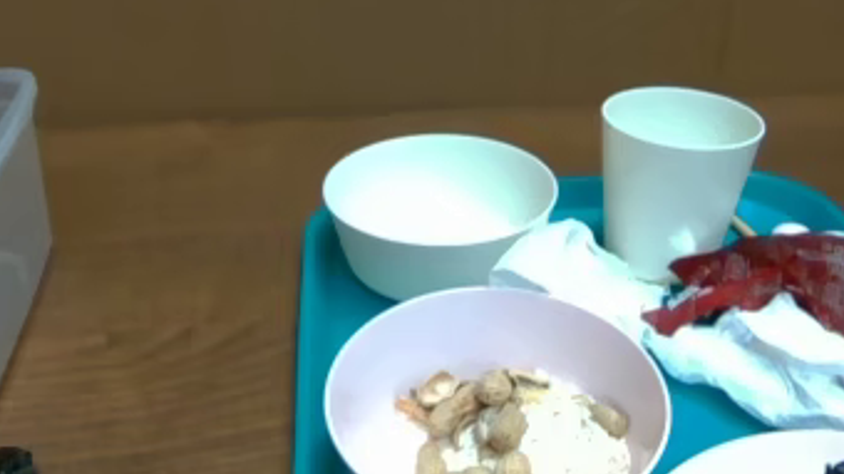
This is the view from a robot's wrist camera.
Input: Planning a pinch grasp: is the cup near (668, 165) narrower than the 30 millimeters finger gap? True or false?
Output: False
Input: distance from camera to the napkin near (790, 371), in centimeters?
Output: 32.4 centimeters
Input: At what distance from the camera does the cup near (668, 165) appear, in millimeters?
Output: 375 millimeters
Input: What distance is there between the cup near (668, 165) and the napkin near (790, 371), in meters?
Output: 0.105 meters
